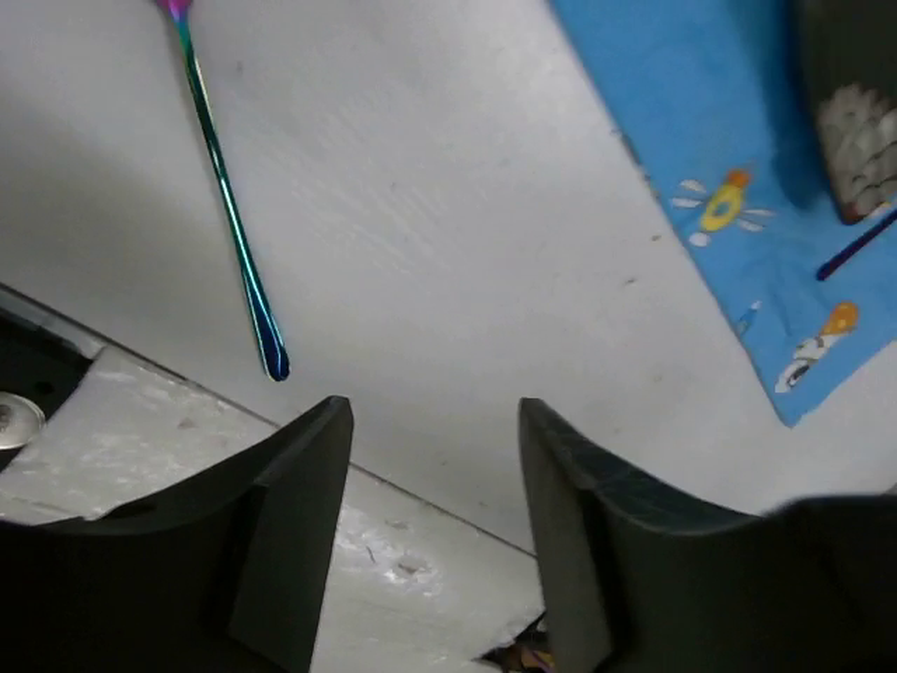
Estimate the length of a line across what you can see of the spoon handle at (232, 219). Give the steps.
True size ≈ 14.2 cm
Edges: (182, 49), (281, 380)
Size in pixels = √((281 − 182)² + (380 − 49)²) = 345 px
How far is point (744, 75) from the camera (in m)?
0.264
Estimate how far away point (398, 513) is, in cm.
34.5
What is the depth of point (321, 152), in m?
0.216
